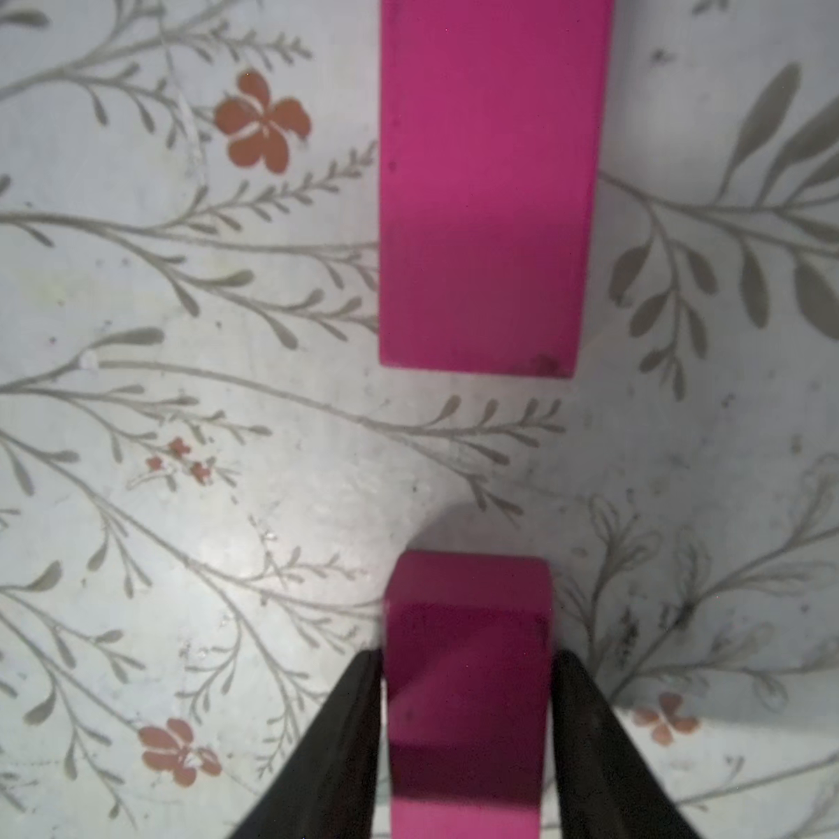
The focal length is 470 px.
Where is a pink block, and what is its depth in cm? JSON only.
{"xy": [493, 80], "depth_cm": 6.1}
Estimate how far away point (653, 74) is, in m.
0.070
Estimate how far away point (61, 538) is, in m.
0.099
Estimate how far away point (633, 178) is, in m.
0.074
